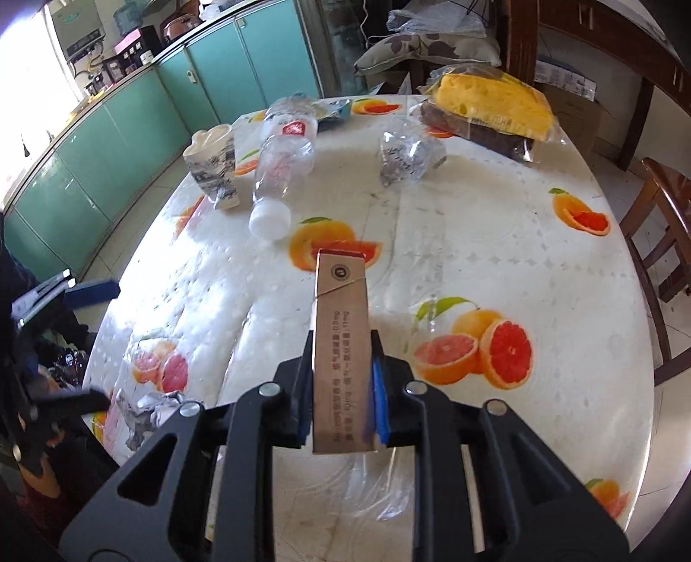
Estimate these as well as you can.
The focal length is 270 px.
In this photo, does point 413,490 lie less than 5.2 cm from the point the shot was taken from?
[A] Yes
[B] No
[B]
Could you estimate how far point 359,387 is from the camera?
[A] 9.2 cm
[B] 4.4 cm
[A]
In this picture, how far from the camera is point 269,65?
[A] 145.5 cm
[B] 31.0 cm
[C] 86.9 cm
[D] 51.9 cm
[C]
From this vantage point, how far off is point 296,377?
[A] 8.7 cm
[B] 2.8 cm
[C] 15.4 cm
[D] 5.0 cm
[A]
